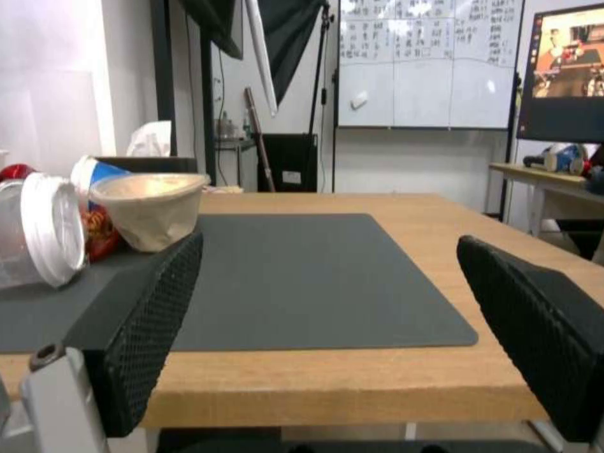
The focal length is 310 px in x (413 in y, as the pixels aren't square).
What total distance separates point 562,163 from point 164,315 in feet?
5.12

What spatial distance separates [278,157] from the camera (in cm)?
288.9

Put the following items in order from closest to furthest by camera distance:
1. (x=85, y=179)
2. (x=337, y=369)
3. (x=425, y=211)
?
(x=337, y=369)
(x=85, y=179)
(x=425, y=211)

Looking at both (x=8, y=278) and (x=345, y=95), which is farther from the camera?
(x=345, y=95)

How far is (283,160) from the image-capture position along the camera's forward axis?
2889 mm

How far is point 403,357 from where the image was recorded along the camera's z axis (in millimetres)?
230

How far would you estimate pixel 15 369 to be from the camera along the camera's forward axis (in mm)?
218

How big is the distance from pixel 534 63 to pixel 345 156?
6.223 feet

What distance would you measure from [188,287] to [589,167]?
1501 mm

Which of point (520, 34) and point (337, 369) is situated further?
point (520, 34)

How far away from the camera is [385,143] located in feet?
9.74

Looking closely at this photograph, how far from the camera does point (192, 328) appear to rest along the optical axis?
26.2cm

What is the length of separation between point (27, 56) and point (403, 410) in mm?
1053

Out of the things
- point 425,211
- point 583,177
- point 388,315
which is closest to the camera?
point 388,315

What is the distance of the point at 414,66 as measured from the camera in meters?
2.50

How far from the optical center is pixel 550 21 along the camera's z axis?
3.657 ft

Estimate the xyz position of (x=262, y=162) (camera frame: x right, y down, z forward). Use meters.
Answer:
(-0.364, -0.438, 2.873)

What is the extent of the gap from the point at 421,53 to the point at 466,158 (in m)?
0.98

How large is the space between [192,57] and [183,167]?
25.08 inches

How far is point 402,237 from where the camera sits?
19.44 inches

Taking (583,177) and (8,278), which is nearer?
(8,278)

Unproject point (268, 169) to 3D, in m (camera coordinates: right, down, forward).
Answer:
(-0.306, -0.391, 2.882)

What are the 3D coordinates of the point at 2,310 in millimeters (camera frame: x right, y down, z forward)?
(-276, 58, 286)
